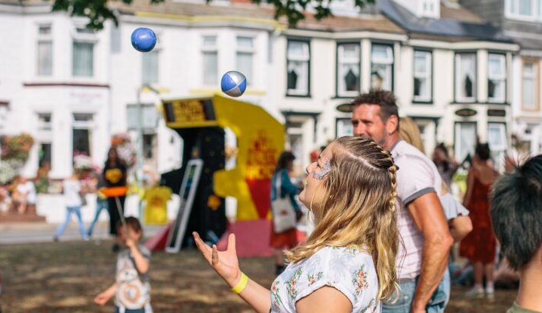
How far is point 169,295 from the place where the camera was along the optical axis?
12281 millimetres

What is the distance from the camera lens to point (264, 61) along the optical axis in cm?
3610

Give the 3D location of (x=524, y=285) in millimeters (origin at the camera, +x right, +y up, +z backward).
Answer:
(552, -281, -2150)

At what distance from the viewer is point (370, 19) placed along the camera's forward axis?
40.6m

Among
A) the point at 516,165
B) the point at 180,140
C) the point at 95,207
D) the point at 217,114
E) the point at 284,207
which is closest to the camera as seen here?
the point at 516,165

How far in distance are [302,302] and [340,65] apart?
36.1 m

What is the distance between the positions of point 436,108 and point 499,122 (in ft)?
10.6

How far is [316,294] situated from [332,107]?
35.4 metres

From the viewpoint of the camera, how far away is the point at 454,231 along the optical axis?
5.36m

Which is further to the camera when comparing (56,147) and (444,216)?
(56,147)

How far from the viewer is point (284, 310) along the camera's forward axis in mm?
2998

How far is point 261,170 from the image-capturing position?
18.0m

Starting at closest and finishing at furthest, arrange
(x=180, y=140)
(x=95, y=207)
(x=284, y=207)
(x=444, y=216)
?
(x=444, y=216), (x=284, y=207), (x=95, y=207), (x=180, y=140)

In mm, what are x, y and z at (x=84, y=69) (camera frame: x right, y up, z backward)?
(-6176, 2893, -33641)

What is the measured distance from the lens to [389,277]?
317cm

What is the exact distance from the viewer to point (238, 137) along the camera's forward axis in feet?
58.5

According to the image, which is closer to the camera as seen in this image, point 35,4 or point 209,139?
point 209,139

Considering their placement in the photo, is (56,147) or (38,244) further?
(56,147)

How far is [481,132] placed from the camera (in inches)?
1657

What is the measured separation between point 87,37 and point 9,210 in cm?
708

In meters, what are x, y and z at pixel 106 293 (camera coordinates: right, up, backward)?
(-1.25, -1.04, -7.68)

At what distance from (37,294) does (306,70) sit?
26.1 metres

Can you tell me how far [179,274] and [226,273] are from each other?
1130 cm
